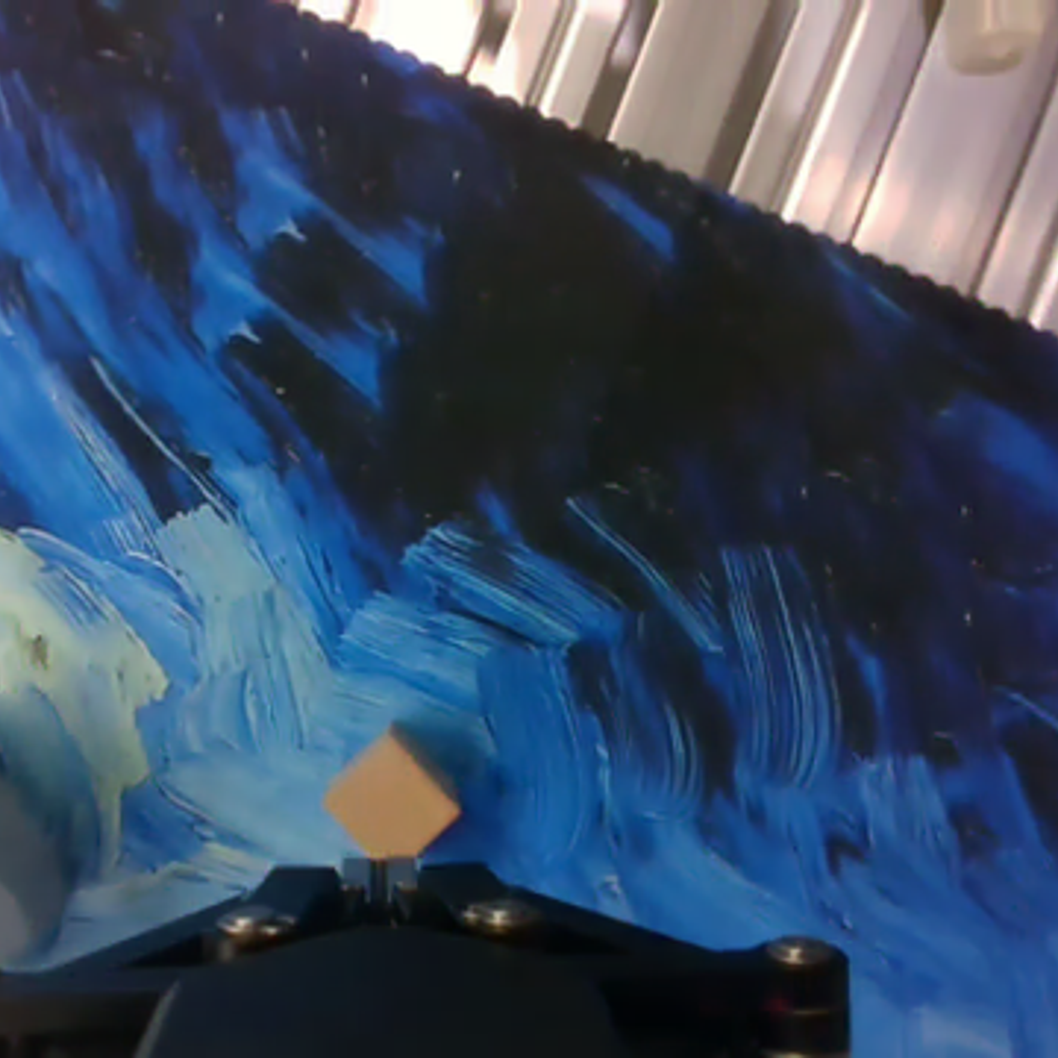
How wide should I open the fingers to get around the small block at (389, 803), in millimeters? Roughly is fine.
31 mm

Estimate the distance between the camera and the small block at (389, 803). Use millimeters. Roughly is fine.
383 mm

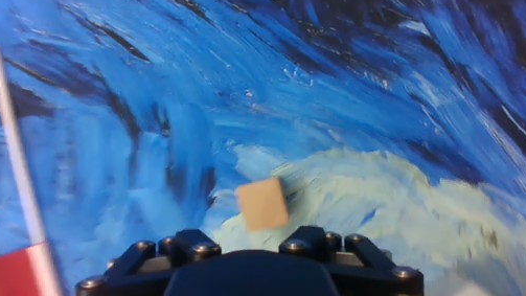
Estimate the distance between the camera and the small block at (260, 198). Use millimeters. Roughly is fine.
320 mm

